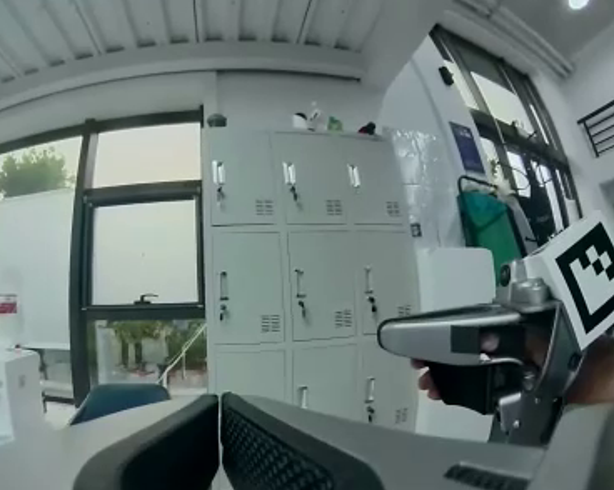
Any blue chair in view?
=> Yes
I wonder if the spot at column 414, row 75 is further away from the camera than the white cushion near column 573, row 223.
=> This photo doesn't show any white cushion.
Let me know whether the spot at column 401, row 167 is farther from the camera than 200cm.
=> No
